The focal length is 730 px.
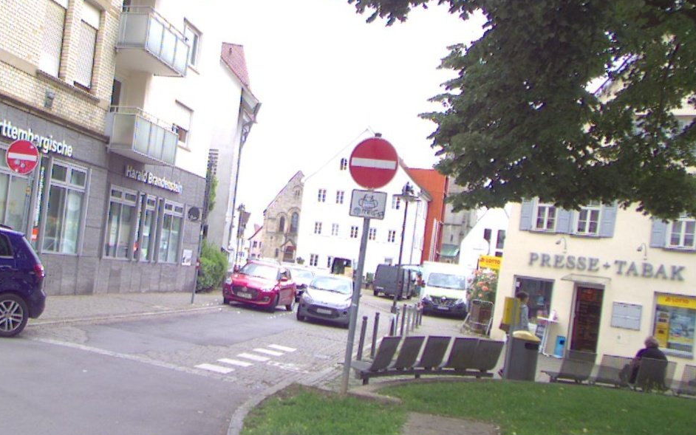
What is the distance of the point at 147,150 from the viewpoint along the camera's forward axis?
61.7 ft

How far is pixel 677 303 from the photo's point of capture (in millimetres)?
23149

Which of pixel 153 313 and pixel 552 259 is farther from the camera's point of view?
pixel 552 259

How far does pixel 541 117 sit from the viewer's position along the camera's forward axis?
9559 millimetres

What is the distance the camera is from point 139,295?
20.7m

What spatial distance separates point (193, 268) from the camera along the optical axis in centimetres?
2563

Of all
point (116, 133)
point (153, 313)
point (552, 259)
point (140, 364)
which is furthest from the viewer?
point (552, 259)

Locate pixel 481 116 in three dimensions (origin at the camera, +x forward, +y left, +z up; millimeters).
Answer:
(10918, -1798, 1356)

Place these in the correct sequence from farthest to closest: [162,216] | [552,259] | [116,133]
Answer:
[552,259] → [162,216] → [116,133]

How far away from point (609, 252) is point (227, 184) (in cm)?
1589

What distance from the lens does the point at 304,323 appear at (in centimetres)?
2147

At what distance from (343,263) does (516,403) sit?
58.3m

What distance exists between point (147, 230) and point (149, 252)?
64 cm

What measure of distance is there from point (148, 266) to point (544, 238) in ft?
42.1

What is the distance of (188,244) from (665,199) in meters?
15.8

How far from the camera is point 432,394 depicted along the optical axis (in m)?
8.82

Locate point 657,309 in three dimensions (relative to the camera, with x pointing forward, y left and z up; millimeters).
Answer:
(23415, -8829, -2660)

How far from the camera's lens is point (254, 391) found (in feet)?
30.2

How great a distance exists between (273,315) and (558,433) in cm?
1521

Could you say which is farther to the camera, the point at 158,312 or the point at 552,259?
the point at 552,259

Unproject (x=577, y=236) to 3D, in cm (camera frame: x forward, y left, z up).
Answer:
(2477, -699, -63)

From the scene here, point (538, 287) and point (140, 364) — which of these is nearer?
point (140, 364)

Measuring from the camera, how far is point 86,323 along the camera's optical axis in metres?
12.9
